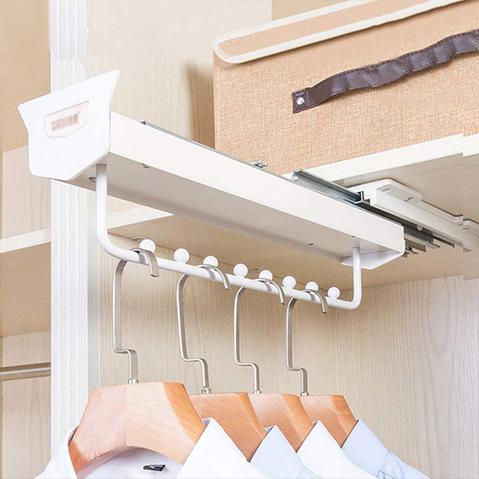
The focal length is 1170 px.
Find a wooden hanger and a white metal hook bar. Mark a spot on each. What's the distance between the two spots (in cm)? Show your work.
Wooden hanger: at (221, 403), depth ≈ 105.2 cm
White metal hook bar: at (203, 273), depth ≈ 104.7 cm
Gap across the image ≈ 11.8 cm
Depth gap = 105.2 - 104.7 = 0.5 cm
Total distance = sqrt(gap across the image^2 + depth gap^2) = sqrt(11.8^2 + 0.5^2) = 11.8 cm
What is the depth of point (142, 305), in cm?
129.1
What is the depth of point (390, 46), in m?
1.22
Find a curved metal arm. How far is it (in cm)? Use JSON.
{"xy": [118, 311], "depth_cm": 99.6}
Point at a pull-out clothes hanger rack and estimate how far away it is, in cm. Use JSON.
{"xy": [202, 181], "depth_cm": 97.8}
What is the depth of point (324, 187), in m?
1.14
